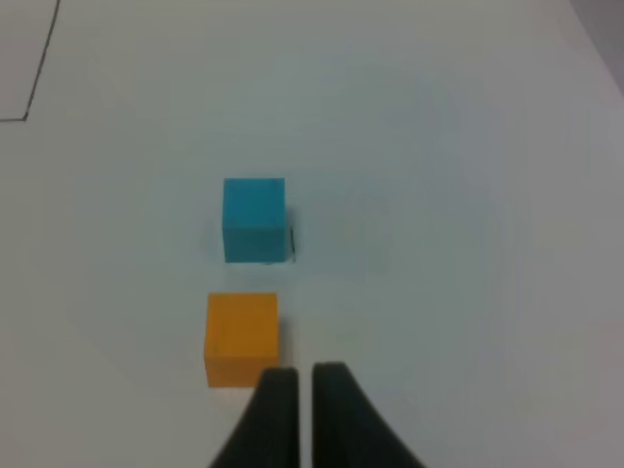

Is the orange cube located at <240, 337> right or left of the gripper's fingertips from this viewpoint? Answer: left
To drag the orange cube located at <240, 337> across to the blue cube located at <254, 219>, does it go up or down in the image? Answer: up
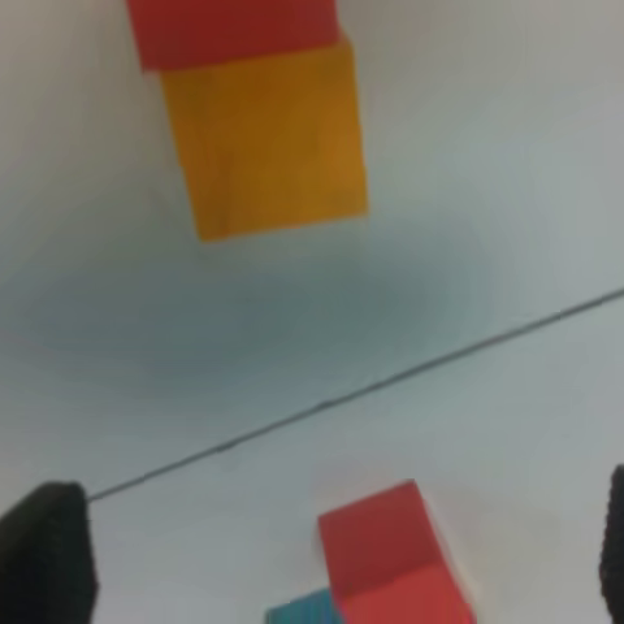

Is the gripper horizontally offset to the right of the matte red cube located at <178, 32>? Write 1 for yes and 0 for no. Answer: 1
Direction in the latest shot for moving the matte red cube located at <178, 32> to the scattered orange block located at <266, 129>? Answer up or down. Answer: down
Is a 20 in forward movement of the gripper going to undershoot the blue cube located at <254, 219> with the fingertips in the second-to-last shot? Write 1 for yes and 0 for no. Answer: 0
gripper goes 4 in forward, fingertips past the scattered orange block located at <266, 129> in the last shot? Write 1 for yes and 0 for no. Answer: 1
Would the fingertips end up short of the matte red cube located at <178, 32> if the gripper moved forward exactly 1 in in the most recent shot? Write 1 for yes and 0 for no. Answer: 1
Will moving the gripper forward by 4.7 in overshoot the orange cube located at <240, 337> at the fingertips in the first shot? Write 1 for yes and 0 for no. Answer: 0
